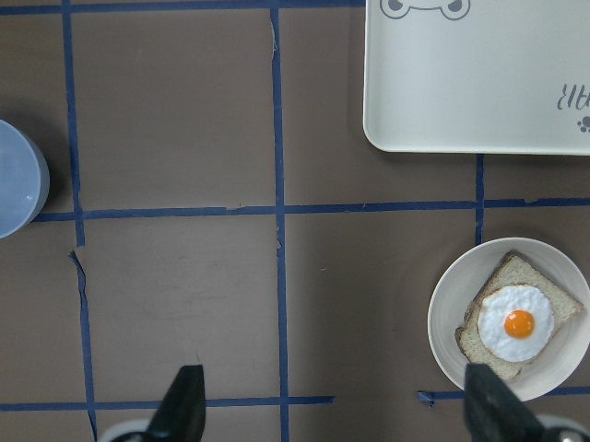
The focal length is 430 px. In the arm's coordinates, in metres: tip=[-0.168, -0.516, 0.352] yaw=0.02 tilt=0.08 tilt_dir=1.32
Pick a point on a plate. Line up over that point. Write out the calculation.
Plate: at (467, 273)
Going straight down, the gripper lands at: (304, 259)
Error right in the image: about 0.198 m
Error up in the image: about -0.021 m
Image right, in the arm's axes = (cos(yaw), sin(yaw)) = (cos(0.02), sin(0.02)) = (1.000, 0.020)
Image up, in the arm's axes = (-sin(yaw), cos(yaw)) = (-0.020, 1.000)
Move = error right * image right + error up * image up = 0.198 * (1.000, 0.020) + (-0.021) * (-0.020, 1.000) = (0.198, -0.017) m
Target = tip + move = (-0.168, -0.516) + (0.198, -0.017) = (0.030, -0.533) m
Distance to move = sqrt(0.198^2 + (-0.017)^2) = 0.199 m
Lined up to begin with (within 0.02 m)? 0.199 >= 0.02, so no
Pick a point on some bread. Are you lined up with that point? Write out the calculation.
Bread: at (514, 271)
Going straight down, the gripper lands at: (304, 259)
Error right in the image: about 0.247 m
Error up in the image: about -0.017 m
Image right, in the arm's axes = (cos(yaw), sin(yaw)) = (cos(0.02), sin(0.02)) = (1.000, 0.020)
Image up, in the arm's axes = (-sin(yaw), cos(yaw)) = (-0.020, 1.000)
Move = error right * image right + error up * image up = 0.247 * (1.000, 0.020) + (-0.017) * (-0.020, 1.000) = (0.247, -0.012) m
Target = tip + move = (-0.168, -0.516) + (0.247, -0.012) = (0.079, -0.528) m
Distance to move = sqrt(0.247^2 + (-0.012)^2) = 0.247 m
Lined up (within 0.02 m)? 0.247 >= 0.02, so no
